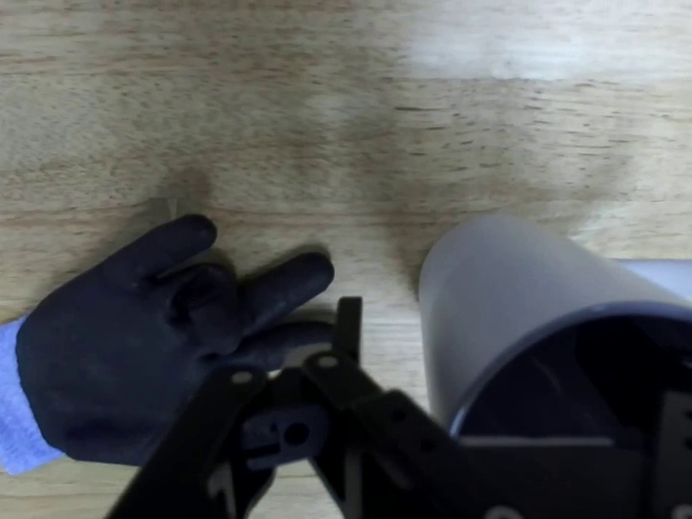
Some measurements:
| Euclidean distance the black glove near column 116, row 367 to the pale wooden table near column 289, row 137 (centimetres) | 13.0 |
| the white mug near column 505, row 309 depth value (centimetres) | 13.4 |
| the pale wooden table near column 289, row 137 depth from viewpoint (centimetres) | 22.8 |
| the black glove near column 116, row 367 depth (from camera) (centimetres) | 24.5 |
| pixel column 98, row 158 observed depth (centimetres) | 23.4 |
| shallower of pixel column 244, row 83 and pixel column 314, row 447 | pixel column 314, row 447 |
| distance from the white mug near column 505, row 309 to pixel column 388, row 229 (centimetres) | 11.0 |
